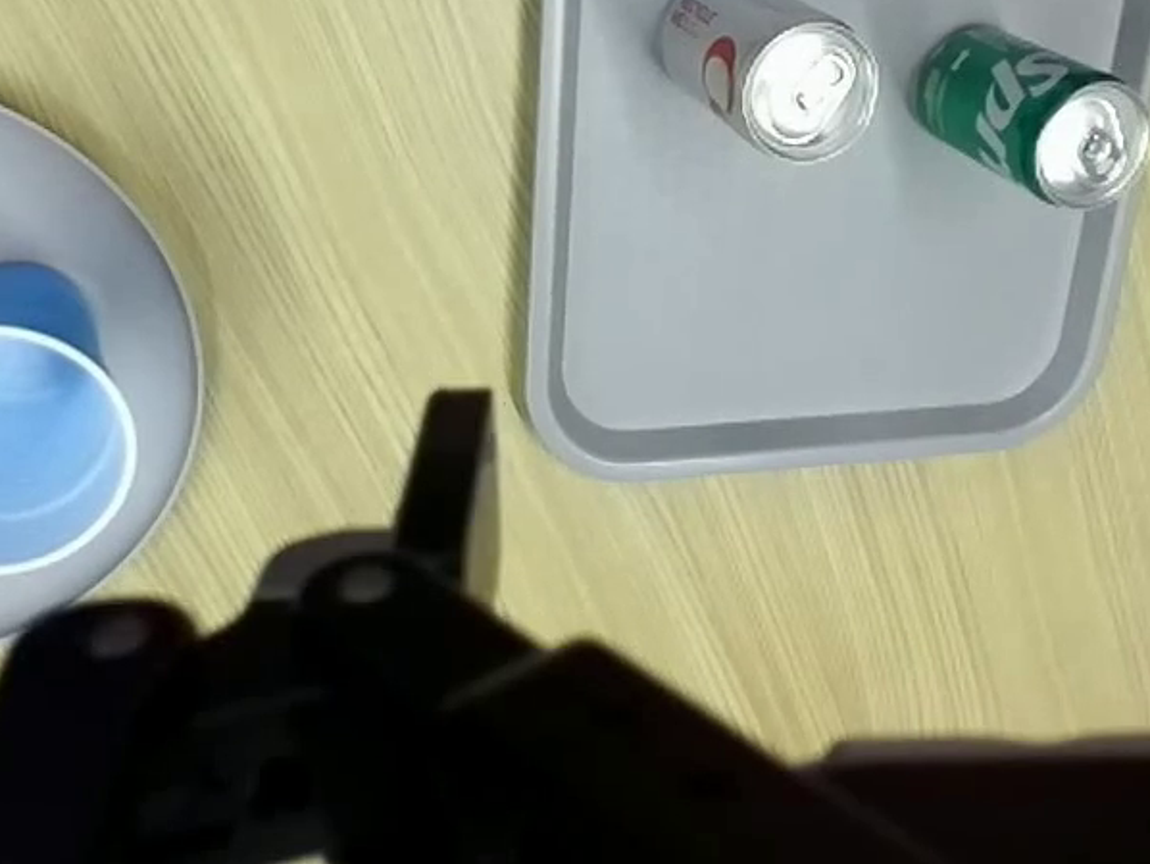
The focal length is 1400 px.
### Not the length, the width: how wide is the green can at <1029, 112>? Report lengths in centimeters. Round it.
About 5 cm.

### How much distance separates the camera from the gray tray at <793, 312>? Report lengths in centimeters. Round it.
About 68 cm.

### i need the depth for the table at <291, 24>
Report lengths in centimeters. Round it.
About 57 cm.

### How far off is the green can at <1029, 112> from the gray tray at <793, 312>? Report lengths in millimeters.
About 161 mm.

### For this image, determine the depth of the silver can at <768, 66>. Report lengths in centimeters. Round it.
About 51 cm.

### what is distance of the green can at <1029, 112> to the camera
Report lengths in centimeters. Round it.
About 57 cm.

